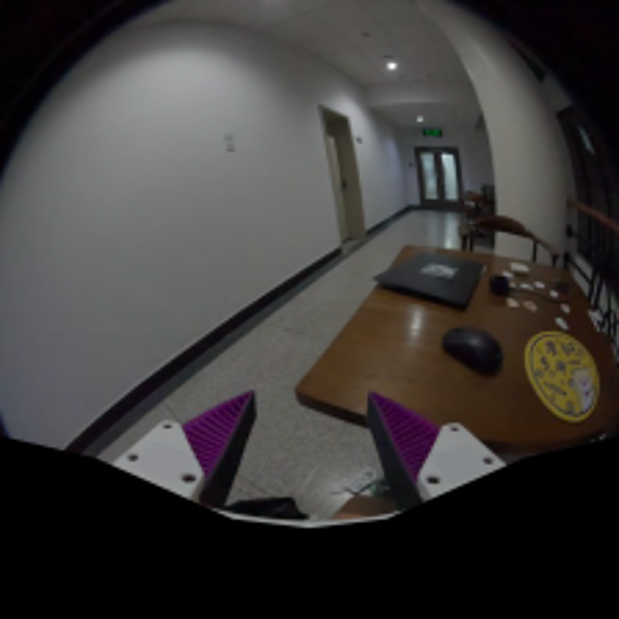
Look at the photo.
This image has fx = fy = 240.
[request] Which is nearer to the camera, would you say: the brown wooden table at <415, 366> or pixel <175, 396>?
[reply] The brown wooden table at <415, 366>
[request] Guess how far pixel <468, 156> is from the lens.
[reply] Roughly 4.32 m
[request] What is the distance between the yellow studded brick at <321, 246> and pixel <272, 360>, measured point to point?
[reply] I can't answer that: there isn't a yellow studded brick in the photo.
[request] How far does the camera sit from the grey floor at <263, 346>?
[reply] Roughly 1.75 m
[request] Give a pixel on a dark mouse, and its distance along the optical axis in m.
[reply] <473, 349>, 0.28 m
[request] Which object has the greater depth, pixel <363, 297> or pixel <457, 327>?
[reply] Pixel <363, 297>
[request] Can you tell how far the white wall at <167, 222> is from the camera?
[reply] Roughly 1.31 m
